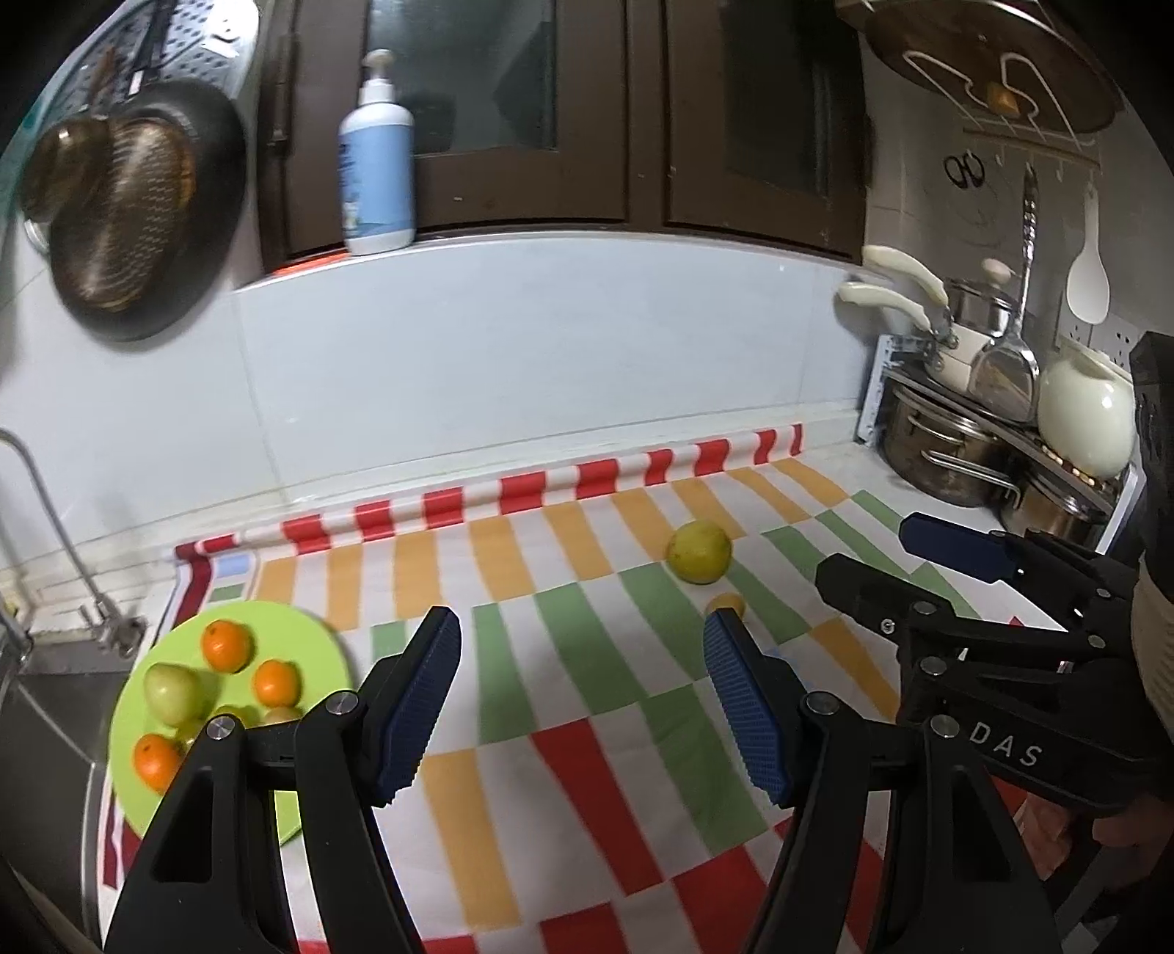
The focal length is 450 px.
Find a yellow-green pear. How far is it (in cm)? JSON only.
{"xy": [700, 552], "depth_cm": 32.5}
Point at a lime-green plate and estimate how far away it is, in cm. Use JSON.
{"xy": [307, 632], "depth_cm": 27.1}
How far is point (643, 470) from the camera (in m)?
0.456
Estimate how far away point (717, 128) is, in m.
0.363
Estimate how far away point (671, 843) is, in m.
0.178
